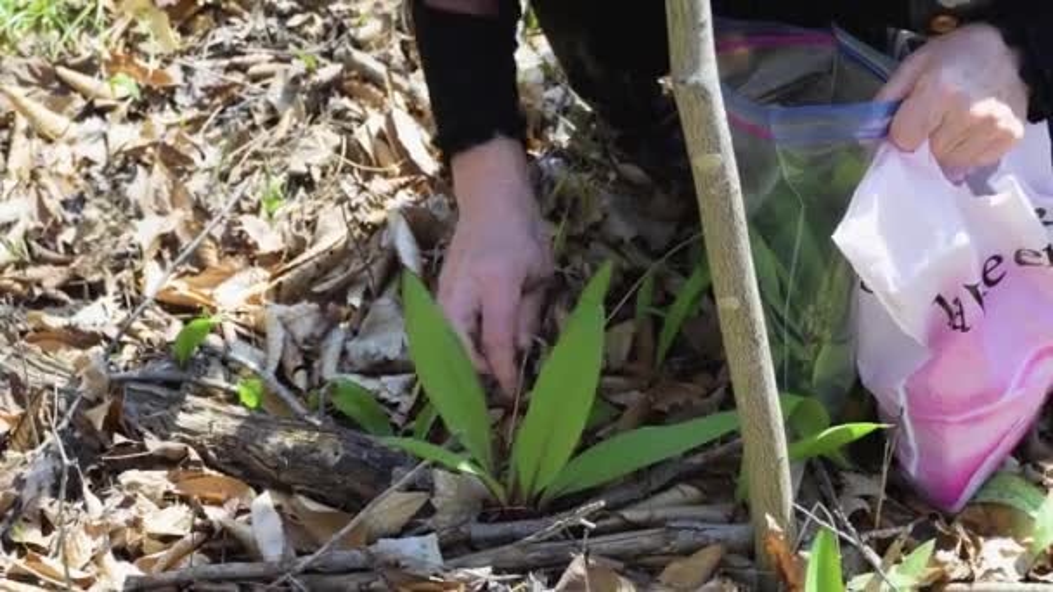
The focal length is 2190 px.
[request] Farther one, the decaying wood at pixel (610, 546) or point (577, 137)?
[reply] My answer is point (577, 137).
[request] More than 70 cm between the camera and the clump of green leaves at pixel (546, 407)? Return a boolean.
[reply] true
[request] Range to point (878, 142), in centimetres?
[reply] It's about 153.9 cm away.
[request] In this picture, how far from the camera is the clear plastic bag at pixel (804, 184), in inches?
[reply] About 63.5 in.
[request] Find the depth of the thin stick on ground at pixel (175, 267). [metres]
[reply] 1.879 m.
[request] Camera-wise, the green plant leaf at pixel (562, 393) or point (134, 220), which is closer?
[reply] The green plant leaf at pixel (562, 393).
